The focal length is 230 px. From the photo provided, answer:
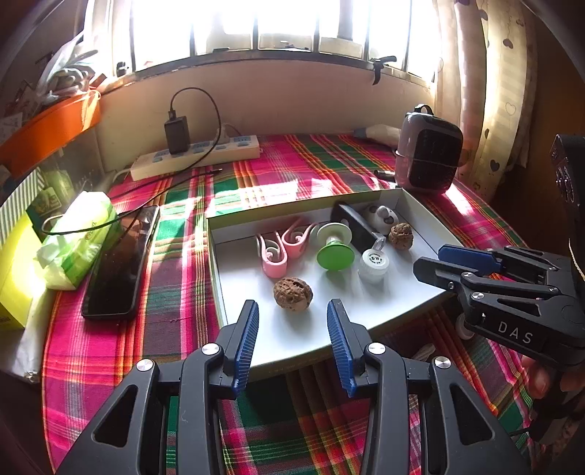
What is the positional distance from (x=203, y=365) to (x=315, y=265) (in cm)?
15.5

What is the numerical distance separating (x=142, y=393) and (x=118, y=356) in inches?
5.36

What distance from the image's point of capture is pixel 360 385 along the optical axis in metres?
0.06

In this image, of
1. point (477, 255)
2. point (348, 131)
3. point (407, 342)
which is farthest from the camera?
point (348, 131)

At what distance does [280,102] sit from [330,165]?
22.0cm

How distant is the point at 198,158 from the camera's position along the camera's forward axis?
1.173ft

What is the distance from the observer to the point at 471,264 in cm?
13.9

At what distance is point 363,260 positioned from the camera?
194 mm

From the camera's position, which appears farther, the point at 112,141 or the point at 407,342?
the point at 112,141

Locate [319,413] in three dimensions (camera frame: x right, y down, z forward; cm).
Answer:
(1.8, 11.1, 12.1)

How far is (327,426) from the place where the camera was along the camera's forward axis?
0.11 m

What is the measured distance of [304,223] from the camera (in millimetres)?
235

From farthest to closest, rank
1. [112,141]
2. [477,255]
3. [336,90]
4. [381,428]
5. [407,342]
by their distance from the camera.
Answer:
[336,90] > [112,141] > [407,342] > [477,255] > [381,428]

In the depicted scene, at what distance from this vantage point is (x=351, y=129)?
52.5 centimetres

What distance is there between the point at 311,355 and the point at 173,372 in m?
0.08

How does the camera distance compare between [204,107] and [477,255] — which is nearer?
[477,255]

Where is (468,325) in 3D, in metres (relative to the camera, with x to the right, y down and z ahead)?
(0.090, 0.040, 0.084)

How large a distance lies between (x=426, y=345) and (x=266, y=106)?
52.5 centimetres

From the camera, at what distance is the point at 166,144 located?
0.41m

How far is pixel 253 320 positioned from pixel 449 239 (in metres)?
0.22

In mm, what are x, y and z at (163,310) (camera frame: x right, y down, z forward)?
(-112, 55, 169)

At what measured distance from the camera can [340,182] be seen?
0.33m
